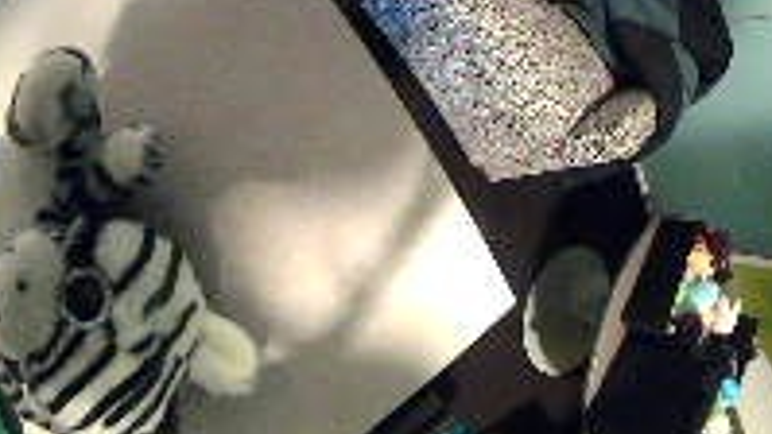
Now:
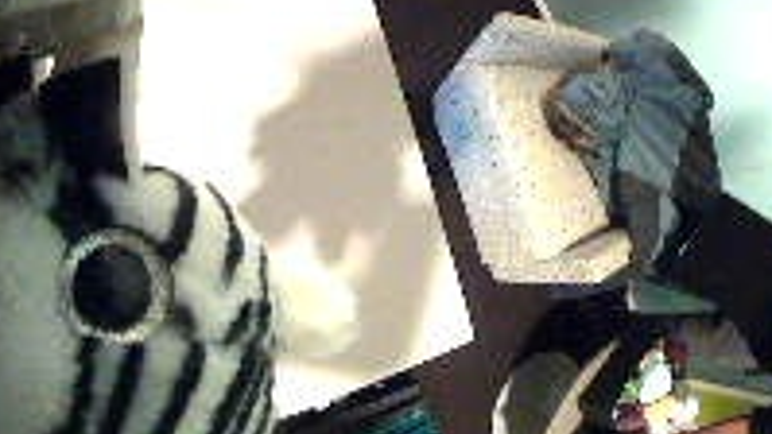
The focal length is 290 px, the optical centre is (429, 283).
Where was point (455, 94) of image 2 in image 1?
out of view
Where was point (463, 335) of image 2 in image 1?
[493, 300]
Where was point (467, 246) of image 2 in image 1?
[450, 148]
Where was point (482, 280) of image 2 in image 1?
[479, 184]
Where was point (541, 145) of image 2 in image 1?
out of view
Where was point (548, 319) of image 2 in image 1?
[561, 212]
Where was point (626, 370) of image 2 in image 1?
[672, 258]
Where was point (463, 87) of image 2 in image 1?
out of view
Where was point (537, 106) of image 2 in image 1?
out of view
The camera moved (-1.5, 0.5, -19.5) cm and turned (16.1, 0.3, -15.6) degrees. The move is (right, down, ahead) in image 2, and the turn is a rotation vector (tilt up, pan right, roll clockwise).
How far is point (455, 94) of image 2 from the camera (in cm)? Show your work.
Same point in image 1: out of view, so can't triangulate
Depth by eye ≈ 91.1 cm
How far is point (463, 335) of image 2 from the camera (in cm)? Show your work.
Same point in image 1: (493, 300)
Lens distortion: small
Corrected for the turn = (493, 300) rotated by (-16.1, -0.3, 15.6) degrees = (477, 402)
Parallax in y = 402 − 335 = 67 px
Pixels from centre = 402 − 283 = 119 px
Depth = (focal length × move down − pixels from centre × move ahead) ÷ parallax = (290 × 0.5 − 119 × (-19.5)) ÷ 67 = (145 − (-2320.5)) ÷ 67 = 2465.5 ÷ 67 = 36.8 cm
